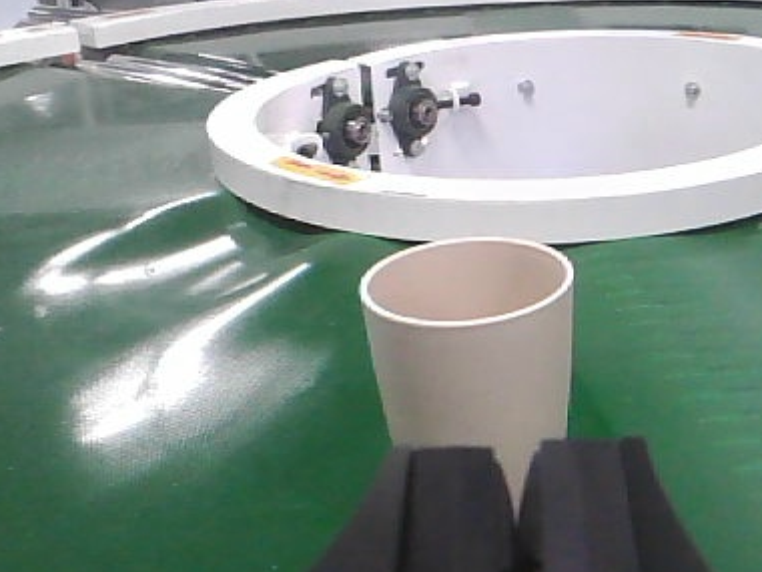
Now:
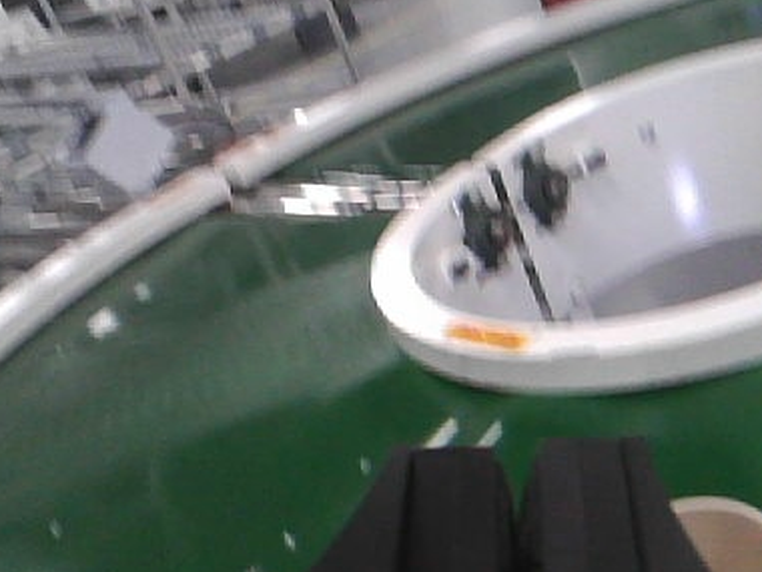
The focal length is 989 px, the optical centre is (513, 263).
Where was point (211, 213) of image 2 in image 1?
[51, 60]
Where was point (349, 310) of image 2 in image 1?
[176, 154]
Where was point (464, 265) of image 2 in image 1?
[311, 147]
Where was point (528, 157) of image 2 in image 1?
[402, 69]
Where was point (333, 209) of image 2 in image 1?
[185, 81]
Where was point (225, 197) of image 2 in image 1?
[72, 49]
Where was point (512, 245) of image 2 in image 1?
[364, 151]
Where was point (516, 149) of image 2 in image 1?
[392, 58]
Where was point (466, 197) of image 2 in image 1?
[330, 80]
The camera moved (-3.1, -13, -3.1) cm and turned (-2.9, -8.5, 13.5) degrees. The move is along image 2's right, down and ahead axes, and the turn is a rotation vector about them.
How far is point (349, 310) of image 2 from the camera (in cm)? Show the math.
In image 1: (176, 154)
Lens distortion: small
With the camera's turn undone = (176, 154) rotated by (2.9, 8.5, -13.5) degrees = (309, 171)
Disparity in y = 171 − 310 = -139 px
Pixels from centre = 171 − 263 = -92 px
Depth = (focal length × move down − pixels from centre × move ahead) ÷ disparity = (989 × (-13) − (-92) × (-3.1)) ÷ (-139) = (-12857 − 285.2) ÷ (-139) = -13142.2 ÷ (-139) = 94.5 cm
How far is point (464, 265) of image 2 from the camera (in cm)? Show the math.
In image 1: (311, 147)
Lens distortion: small
With the camera's turn undone = (311, 147) rotated by (2.9, 8.5, -13.5) degrees = (432, 132)
Disparity in y = 132 − 265 = -133 px
Pixels from centre = 132 − 263 = -131 px
Depth = (focal length × move down − pixels from centre × move ahead) ÷ disparity = (989 × (-13) − (-131) × (-3.1)) ÷ (-133) = (-12857 − 406.1) ÷ (-133) = -13263.1 ÷ (-133) = 99.7 cm
